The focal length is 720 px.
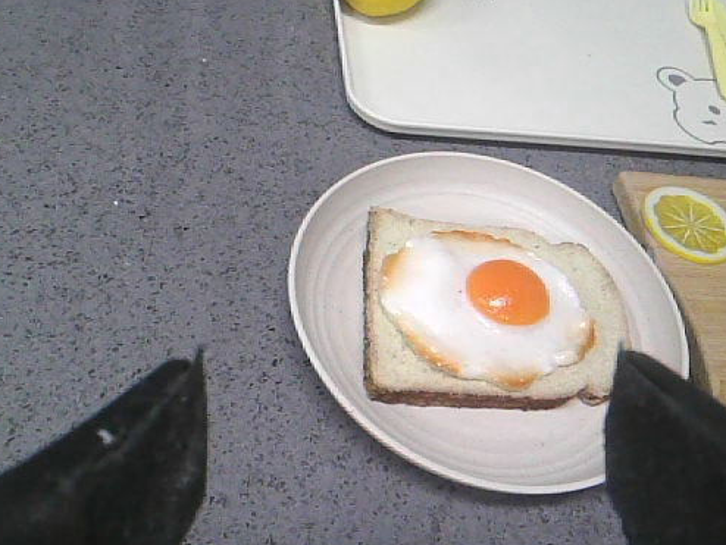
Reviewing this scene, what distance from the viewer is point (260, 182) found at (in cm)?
40.3

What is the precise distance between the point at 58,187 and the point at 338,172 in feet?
0.484

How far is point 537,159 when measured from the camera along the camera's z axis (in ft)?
1.511

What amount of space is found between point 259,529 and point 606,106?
0.379 metres

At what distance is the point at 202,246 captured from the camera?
14.50 inches

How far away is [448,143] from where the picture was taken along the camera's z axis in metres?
0.455

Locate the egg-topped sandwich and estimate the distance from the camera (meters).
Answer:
[490,309], 0.342 meters

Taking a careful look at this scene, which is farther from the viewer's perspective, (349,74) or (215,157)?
(349,74)

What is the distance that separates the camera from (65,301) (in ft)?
1.099

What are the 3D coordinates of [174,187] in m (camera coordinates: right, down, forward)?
(-0.100, -0.046, 0.389)

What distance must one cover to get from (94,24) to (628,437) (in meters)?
0.456

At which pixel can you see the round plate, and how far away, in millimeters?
[324, 281], 358 millimeters

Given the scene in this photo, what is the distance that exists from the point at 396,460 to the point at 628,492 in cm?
22.3

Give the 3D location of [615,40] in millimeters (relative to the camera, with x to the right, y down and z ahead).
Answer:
(206, -189, 571)

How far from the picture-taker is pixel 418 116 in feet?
1.517

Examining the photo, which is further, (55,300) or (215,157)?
(215,157)

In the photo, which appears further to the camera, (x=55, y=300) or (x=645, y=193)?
(x=645, y=193)

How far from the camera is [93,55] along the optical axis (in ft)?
1.459

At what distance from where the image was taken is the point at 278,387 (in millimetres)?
327
